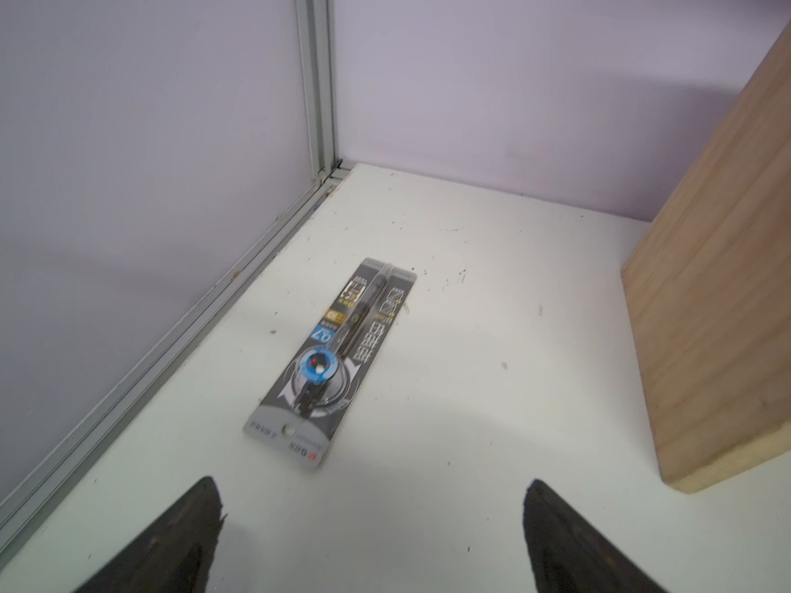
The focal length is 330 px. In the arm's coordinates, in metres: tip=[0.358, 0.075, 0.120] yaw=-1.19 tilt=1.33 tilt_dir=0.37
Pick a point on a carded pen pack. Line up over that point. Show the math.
Carded pen pack: at (333, 359)
Going straight down, the gripper lands at: (363, 582)
Error right in the picture ≈ -0.023 m
Error up in the picture ≈ 0.115 m
Picture right, in the arm's axes = (cos(yaw), sin(yaw)) = (cos(-1.19), sin(-1.19)) = (0.372, -0.928)
Picture up, in the arm's axes = (-sin(yaw), cos(yaw)) = (0.928, 0.372)
Move = error right · picture right + error up · picture up = -0.023 · (0.372, -0.928) + 0.115 · (0.928, 0.372) = (0.098, 0.064) m
Target = tip + move = (0.358, 0.075) + (0.098, 0.064) = (0.456, 0.139) m
Distance to move = √(0.098² + 0.064²) = 0.117 m
Lined up before moving (within 0.02 m)? 0.117 ≥ 0.02, so no
